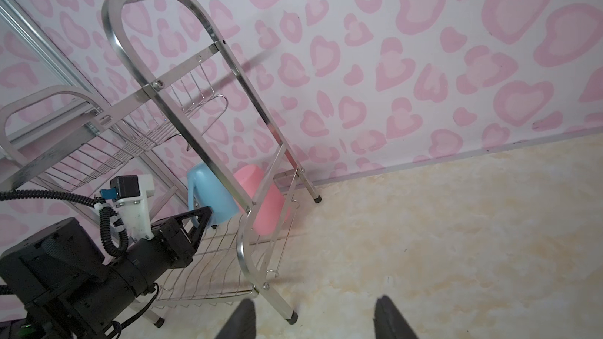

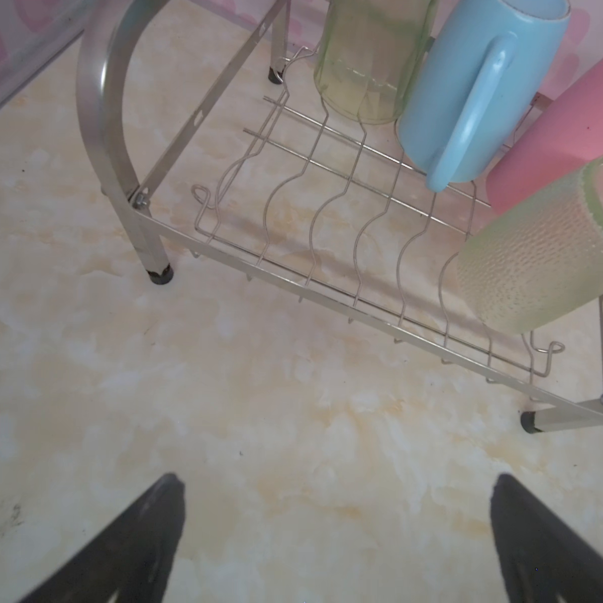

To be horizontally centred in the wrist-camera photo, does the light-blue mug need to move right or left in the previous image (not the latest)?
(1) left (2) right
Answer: (2) right
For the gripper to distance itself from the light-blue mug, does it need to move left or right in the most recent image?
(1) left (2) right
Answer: (1) left
